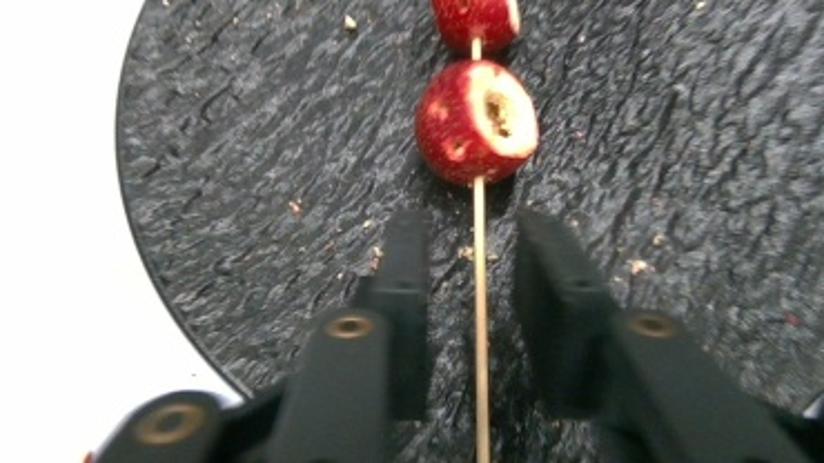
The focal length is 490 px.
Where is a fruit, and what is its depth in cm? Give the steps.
Location: (477, 123)
Edge pixels: (415, 122), (535, 122)
Apparent span = 535 - 415 = 120 px
Real span: about 2.4 cm
Depth = focal length * real span / apparent span = 490 * 2.4 / 120 = 9.8 cm
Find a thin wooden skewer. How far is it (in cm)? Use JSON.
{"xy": [484, 446], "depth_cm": 10.2}
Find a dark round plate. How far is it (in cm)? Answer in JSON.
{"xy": [702, 65], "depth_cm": 14.3}
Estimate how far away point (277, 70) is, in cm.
13.9
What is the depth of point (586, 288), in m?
0.075
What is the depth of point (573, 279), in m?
0.077
